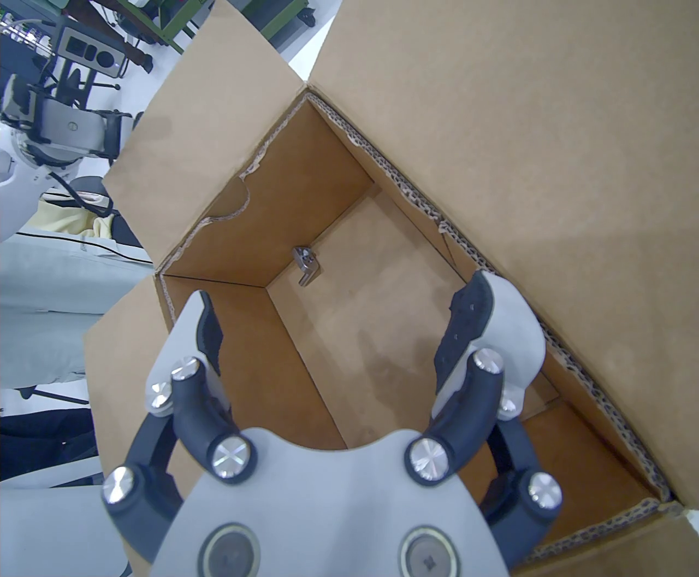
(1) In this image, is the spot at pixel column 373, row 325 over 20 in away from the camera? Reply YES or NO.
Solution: NO
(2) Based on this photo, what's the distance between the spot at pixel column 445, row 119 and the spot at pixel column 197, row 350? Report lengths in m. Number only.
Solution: 0.143
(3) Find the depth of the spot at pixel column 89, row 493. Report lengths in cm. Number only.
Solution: 34.0
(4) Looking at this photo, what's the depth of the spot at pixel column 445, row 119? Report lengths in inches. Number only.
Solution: 4.6
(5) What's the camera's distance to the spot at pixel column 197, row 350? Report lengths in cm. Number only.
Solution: 9.1
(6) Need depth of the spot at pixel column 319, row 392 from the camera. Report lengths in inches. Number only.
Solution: 10.9
